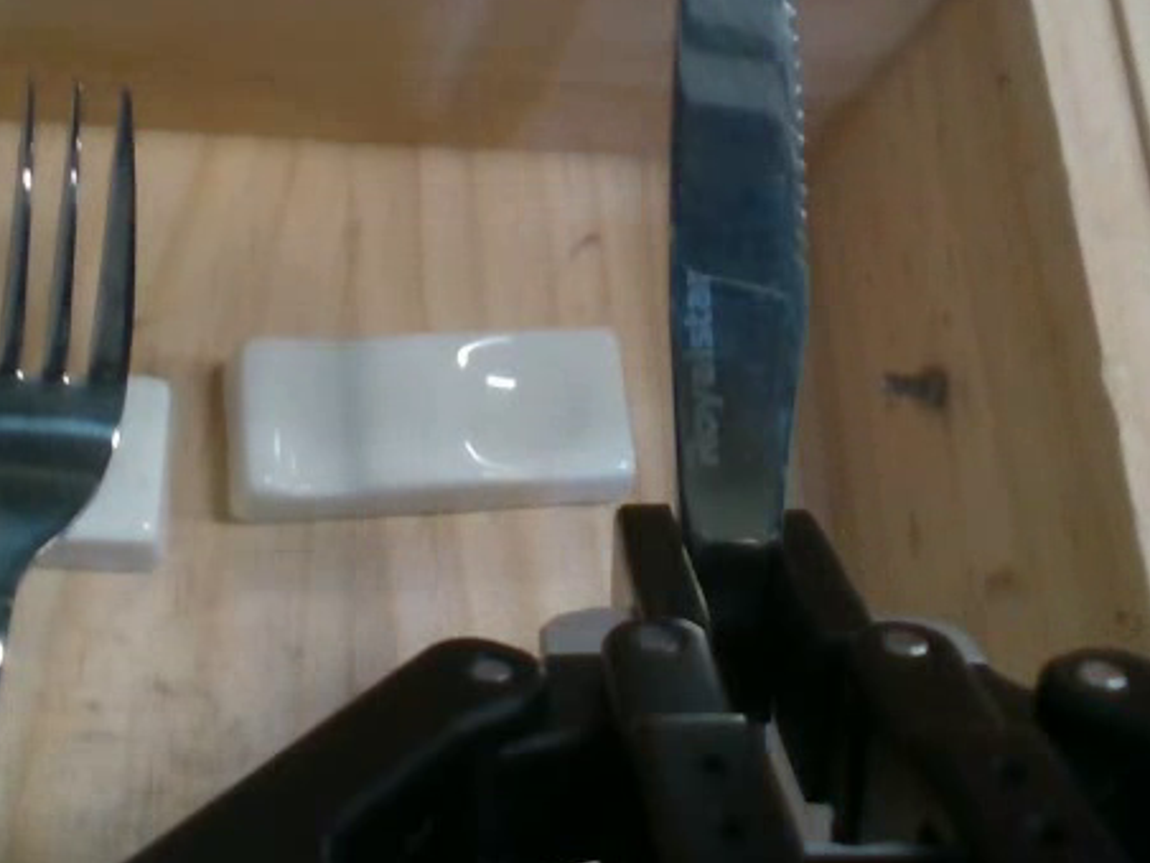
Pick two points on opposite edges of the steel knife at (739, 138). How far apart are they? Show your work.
Actual size ~ 1.4 cm
Edges: (672, 138), (802, 138)
Size in the image = 802 - 672 = 130 px
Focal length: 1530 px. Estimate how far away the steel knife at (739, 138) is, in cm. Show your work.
Distance = focal length * actual size / size in the image = 1530 * 1.4 / 130 = 16.5 cm
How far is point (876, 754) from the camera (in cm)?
13.0
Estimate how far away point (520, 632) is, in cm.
28.6
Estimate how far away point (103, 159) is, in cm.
29.5
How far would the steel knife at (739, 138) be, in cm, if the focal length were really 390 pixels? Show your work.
Distance = focal length * actual size / size in the image = 390 * 1.4 / 130 = 4.2 cm
